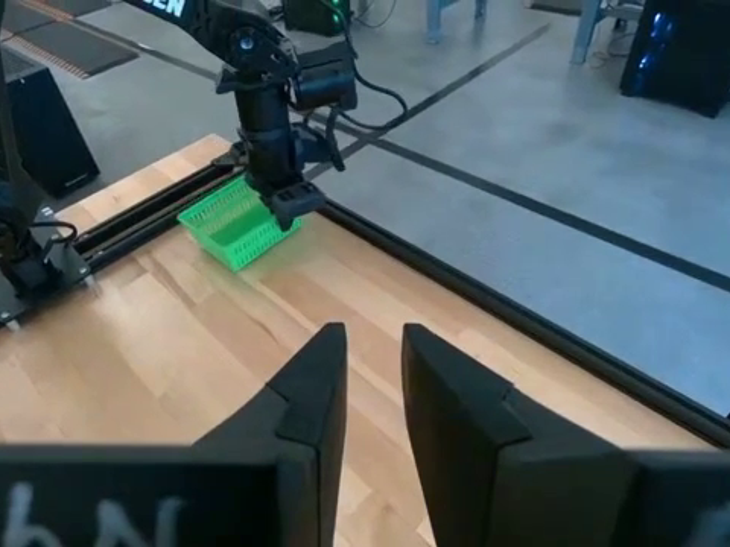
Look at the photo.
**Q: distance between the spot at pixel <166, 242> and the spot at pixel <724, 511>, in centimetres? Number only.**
74.3

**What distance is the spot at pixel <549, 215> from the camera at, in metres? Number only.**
2.176

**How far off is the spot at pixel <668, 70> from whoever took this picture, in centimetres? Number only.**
272.0

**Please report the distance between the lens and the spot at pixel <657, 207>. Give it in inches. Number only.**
86.8

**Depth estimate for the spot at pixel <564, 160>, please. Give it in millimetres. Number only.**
2472

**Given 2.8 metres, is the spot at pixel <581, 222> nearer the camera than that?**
yes

